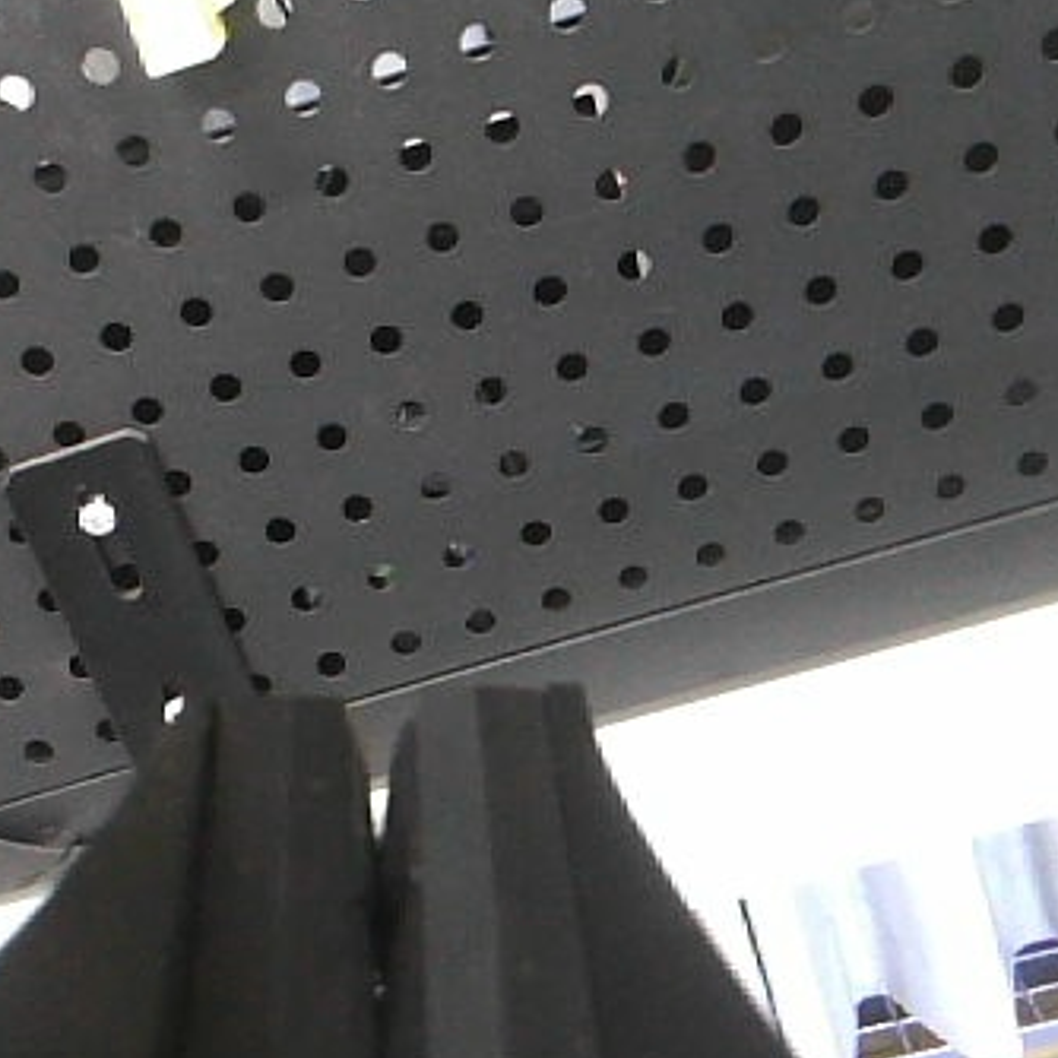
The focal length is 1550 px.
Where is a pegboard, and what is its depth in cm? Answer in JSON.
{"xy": [714, 182], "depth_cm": 27.5}
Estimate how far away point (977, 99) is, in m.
0.271
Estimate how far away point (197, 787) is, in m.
0.094
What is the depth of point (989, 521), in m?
0.302
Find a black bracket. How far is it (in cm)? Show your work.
Position in the image: (93, 508)
Edges: (67, 619), (199, 556)
Span in the image = √((199 − 67)² + (619 − 556)²) = 146 px
Physical span ≈ 2.9 cm
Depth = focal length × physical span / span in the image = 1550 × 2.9 / 146 = 30.8 cm
